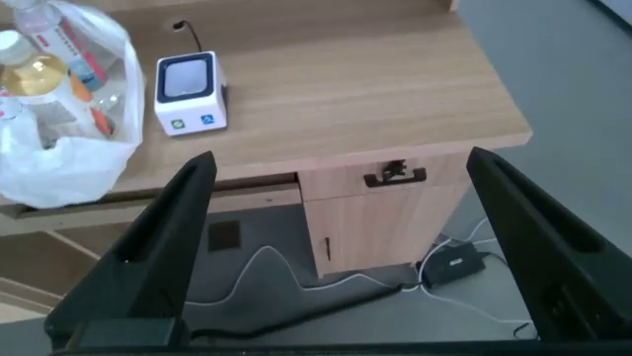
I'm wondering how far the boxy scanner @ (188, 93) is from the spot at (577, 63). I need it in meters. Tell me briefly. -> 2.030 metres
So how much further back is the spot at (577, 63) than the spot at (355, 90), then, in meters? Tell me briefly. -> The spot at (577, 63) is farther by 1.127 metres.
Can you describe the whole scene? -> A light wooden desk holds a white plastic bag of bottles and a small white boxy device with a dark-framed top. Beneath it are a wooden cabinet with a black handle and several cables on a grey floor. Black gripper fingers reach in from the lower left and right.
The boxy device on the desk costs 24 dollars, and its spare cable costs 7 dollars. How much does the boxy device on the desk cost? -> The boxy device costs 24 dollars.
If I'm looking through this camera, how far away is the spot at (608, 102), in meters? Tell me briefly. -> It's roughly 1.518 metres from the lens.
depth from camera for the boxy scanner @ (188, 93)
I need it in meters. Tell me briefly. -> I'd estimate 0.458 metres.
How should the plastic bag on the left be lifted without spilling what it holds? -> Gather the top of the bag, lift it slowly, and keep the bottles inside upright.
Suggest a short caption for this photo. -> Wooden desk with bagged bottles and white device
